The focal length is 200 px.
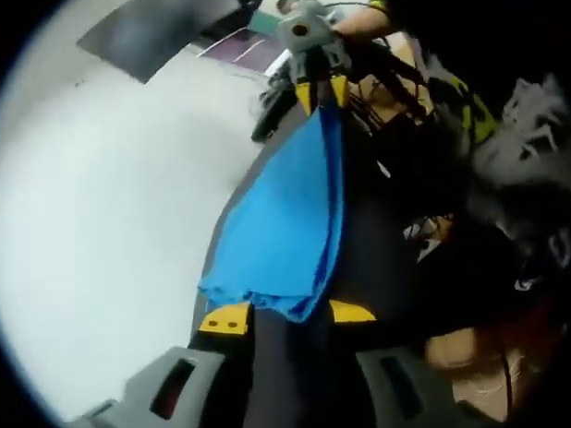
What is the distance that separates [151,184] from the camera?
2.367 ft

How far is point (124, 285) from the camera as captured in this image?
0.473 m

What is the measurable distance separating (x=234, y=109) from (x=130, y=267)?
1333mm

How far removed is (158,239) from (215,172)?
47.7cm

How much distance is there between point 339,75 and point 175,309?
0.784 m

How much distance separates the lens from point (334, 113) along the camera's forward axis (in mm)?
211

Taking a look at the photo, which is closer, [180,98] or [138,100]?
[138,100]

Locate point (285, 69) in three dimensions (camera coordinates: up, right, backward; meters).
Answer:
(0.376, 0.001, -0.407)

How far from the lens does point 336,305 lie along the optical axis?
99 millimetres

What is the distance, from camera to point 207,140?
3.439 ft

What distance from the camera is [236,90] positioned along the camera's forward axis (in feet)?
5.005

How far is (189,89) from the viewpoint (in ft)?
3.796

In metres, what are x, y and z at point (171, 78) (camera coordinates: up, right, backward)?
(1.094, -0.919, -1.089)

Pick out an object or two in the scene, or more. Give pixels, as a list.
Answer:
- blue cloth (282, 226)

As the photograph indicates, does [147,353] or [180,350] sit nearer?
[180,350]

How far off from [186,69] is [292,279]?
198.2cm

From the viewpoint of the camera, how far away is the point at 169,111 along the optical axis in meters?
0.965

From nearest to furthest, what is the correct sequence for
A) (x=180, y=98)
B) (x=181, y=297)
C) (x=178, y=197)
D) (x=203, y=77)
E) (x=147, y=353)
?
(x=147, y=353) → (x=181, y=297) → (x=178, y=197) → (x=180, y=98) → (x=203, y=77)
